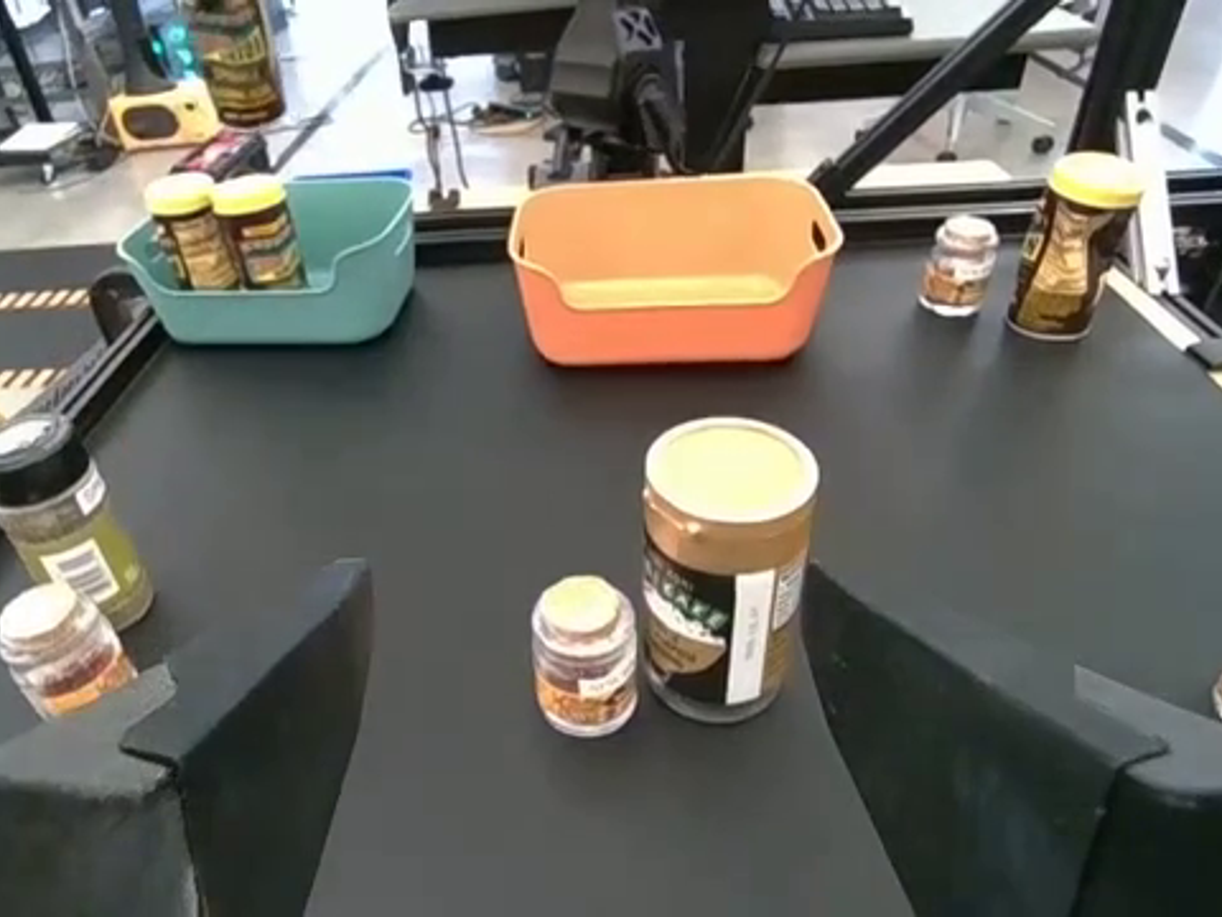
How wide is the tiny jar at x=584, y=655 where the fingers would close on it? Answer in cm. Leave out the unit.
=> 4.1
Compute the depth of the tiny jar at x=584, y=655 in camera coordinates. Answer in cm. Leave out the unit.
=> 30.9
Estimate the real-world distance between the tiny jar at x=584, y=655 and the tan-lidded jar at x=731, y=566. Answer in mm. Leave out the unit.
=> 67
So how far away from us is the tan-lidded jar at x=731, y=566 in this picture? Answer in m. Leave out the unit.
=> 0.280
